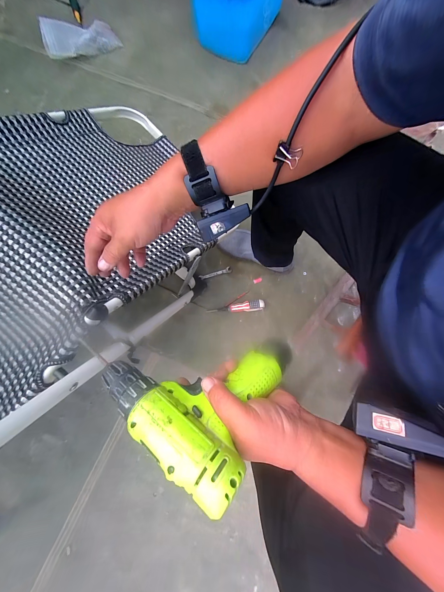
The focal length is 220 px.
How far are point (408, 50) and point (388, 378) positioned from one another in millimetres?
333

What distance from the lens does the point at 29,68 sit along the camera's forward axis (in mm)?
873

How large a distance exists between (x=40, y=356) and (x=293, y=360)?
24.69 inches

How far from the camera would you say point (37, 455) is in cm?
64.9

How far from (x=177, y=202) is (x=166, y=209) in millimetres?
15

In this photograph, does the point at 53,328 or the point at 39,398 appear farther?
the point at 53,328

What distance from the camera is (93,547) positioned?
0.597 meters

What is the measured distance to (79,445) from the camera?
0.655 m

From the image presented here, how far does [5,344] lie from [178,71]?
3.425ft

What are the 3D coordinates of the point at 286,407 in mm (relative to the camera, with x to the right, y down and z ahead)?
(70, 120, 241)

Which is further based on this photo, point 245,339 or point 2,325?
point 245,339

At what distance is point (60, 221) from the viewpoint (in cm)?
46.1

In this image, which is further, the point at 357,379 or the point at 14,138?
the point at 357,379

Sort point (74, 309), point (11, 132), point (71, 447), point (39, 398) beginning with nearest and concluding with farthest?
point (39, 398), point (74, 309), point (11, 132), point (71, 447)

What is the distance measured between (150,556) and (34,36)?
1907 millimetres

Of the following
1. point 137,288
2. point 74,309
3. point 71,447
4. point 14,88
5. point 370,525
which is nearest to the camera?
point 370,525

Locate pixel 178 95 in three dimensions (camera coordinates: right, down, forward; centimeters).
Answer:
(-16.5, -76.1, 84.2)

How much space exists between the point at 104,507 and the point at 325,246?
2.845ft

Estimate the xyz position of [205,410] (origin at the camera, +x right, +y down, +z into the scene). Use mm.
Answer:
(-17, 117, 227)

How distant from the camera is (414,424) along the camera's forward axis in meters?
0.200

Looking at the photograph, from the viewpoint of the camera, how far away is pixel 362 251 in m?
0.330

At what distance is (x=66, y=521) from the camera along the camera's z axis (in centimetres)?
62.4

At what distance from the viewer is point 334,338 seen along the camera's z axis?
0.687 metres
